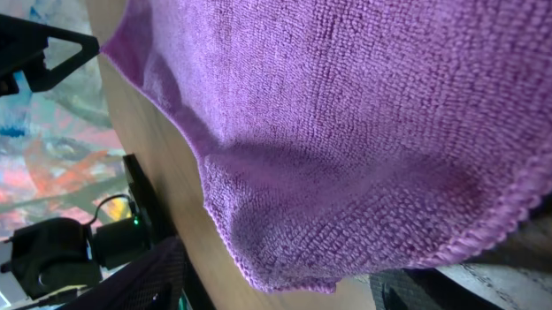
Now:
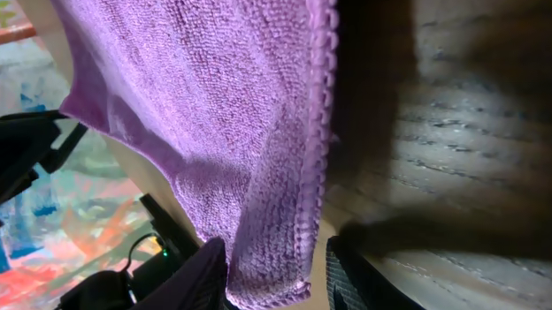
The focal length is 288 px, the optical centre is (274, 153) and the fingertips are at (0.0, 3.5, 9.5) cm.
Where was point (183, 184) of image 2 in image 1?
[213, 167]
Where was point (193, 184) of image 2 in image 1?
[226, 173]
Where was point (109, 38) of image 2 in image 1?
[195, 3]
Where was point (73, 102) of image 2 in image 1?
[115, 45]
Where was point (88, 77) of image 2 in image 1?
[138, 25]
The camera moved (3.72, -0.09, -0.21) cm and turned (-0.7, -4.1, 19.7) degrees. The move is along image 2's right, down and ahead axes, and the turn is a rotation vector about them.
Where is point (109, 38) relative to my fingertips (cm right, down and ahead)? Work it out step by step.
Same point in image 1: (195, 3)
Lens distortion: small
Without the rotation = (195, 3) rotated by (0.7, 4.1, -19.7) degrees = (171, 33)
Shift in x = 171 - 109 = 62 px
Pixels from centre = 171 - 274 = -103 px
Depth = (focal length × move right - pixels from centre × move ahead) / shift = (288 × 3.72 - (-103) × (-0.21)) / 62 = (1071.36 - 21.63) / 62 = 1049.73 / 62 = 16.9 cm
Right of the camera = (x - centre x) × depth / focal length = (109 - 274) × 16.9 / 288 = -9.7 cm
Down from the camera = (y - centre y) × depth / focal length = (38 - 153) × 16.9 / 288 = -6.7 cm
Offset = (right, down, depth) - fingertips = (-9.7, -6.7, 16.9) - (0.0, 3.5, 9.5) = (-9.7, -10.2, 7.4) cm
Is that point where the fingertips would close? no
